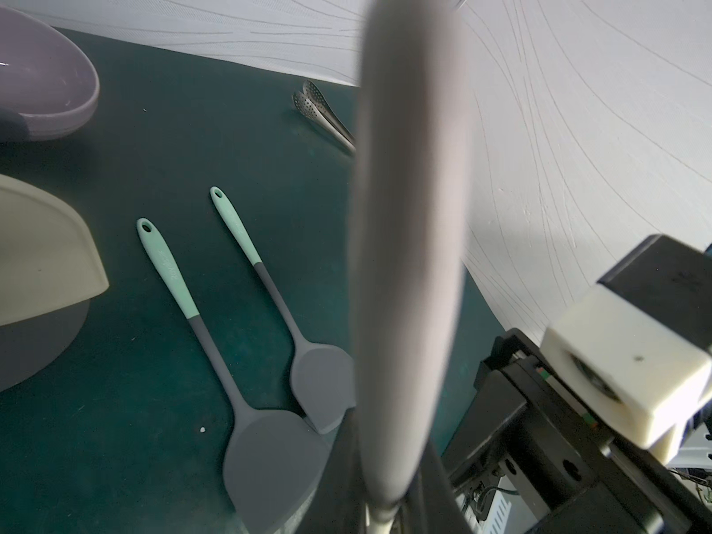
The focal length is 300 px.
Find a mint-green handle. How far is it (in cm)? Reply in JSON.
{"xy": [154, 243], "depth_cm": 31.7}
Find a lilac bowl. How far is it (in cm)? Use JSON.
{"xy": [30, 76], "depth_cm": 28.6}
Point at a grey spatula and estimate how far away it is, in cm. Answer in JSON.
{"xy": [276, 455], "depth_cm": 30.2}
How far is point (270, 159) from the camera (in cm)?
47.6
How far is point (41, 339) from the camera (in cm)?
24.1
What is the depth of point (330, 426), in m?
0.335
